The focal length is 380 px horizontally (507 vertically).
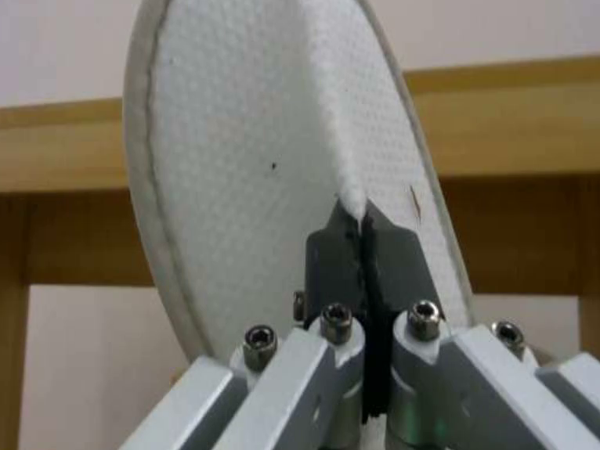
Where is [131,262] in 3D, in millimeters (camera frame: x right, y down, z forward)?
(-402, 67, 934)

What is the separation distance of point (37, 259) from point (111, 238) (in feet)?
0.733

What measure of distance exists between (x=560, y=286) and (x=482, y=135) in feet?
1.596

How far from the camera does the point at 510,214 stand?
0.743 metres

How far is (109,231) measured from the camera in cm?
95.3

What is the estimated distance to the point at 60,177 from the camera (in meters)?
0.584

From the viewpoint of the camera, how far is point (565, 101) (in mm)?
385

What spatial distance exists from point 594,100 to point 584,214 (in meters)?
0.395

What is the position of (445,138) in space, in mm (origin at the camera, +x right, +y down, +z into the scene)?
(160, -72, 410)

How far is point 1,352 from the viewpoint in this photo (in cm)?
95.7

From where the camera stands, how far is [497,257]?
0.750 meters

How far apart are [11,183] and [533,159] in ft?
2.368

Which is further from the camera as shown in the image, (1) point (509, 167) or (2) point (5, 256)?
(2) point (5, 256)

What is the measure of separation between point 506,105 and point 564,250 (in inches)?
18.36

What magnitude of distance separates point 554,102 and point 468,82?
91 millimetres

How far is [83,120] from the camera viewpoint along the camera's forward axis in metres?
0.583

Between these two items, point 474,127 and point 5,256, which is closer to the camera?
point 474,127

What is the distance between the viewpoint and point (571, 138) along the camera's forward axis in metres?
0.382

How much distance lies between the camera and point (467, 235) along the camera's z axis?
0.760 meters

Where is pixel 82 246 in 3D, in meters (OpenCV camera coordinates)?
(-0.541, 0.039, 0.974)
